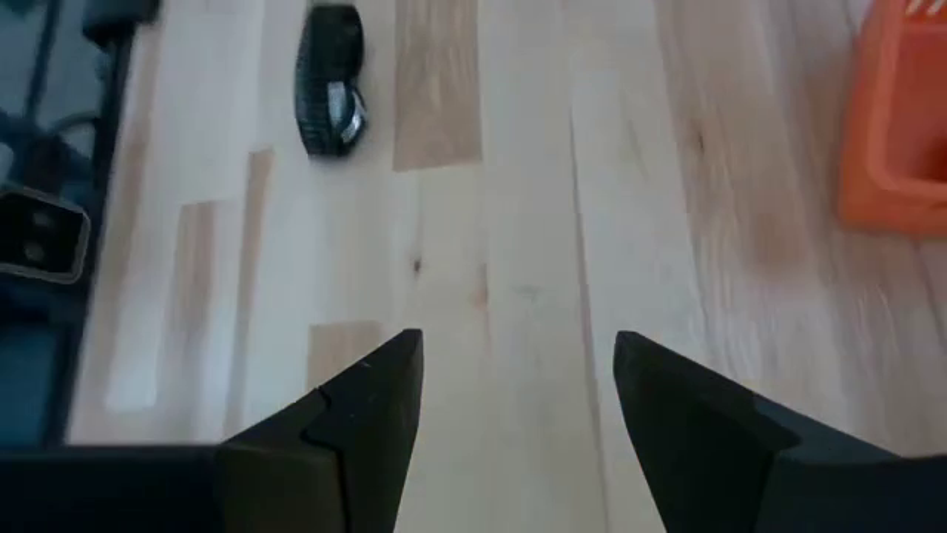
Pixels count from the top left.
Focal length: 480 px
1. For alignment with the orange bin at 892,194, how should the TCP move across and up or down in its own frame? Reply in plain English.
To center the orange bin at 892,194 on the tool axis, the gripper moves 0.109 m to the right and 0.028 m up.
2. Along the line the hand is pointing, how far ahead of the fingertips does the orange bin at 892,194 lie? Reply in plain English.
Only counting the approach direction, the orange bin at 892,194 is forward of the fingertip plane by 0.039 m.
